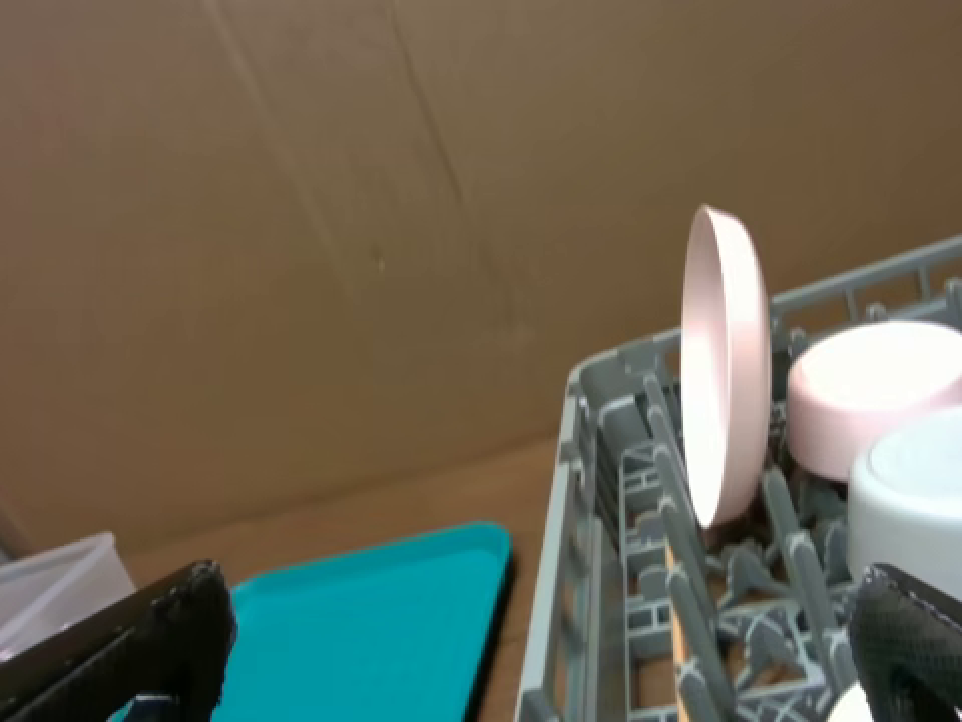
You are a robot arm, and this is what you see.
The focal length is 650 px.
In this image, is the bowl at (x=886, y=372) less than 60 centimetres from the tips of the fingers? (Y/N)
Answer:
Y.
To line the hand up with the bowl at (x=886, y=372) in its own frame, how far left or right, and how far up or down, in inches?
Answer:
Right by 7.4 inches; down by 3.2 inches.
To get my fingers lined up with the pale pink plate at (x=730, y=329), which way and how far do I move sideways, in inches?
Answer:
Right by 3.4 inches.
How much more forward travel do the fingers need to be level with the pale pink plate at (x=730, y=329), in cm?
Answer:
About 20.4 centimetres.
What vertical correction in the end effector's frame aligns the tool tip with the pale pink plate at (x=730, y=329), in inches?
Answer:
Down by 1.6 inches.
